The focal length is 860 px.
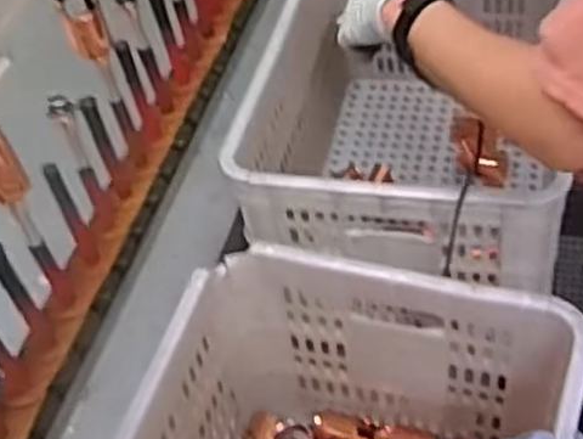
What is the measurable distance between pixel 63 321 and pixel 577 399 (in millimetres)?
517

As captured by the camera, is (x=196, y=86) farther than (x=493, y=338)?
Yes

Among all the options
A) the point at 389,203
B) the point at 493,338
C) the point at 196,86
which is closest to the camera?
the point at 493,338

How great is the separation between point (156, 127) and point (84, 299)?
0.829 ft

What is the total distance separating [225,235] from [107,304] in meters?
0.15

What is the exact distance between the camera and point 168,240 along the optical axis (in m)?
1.00

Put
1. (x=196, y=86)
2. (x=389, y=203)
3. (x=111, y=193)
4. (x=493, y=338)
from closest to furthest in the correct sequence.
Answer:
(x=493, y=338) → (x=389, y=203) → (x=111, y=193) → (x=196, y=86)

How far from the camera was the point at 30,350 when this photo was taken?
0.87 metres

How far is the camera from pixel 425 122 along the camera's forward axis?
4.470ft

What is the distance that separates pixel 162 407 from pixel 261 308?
16.1 centimetres

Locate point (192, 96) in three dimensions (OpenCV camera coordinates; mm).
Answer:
(-128, -161, 1153)

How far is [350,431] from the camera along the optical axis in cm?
97.8

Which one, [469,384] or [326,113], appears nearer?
[469,384]

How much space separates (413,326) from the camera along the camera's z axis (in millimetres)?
817

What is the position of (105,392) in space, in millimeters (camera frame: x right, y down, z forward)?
(-184, 172, 868)

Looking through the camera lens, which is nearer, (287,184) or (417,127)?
(287,184)

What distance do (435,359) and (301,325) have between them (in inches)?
5.49

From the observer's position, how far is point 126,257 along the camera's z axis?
98.9 cm

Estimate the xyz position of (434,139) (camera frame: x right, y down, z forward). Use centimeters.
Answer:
(22.3, -12.5, 133.2)

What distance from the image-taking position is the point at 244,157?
94.8 centimetres

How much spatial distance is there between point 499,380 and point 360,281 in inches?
7.07

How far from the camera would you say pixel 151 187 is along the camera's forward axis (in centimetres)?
104.8

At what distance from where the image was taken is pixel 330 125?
1.33 m
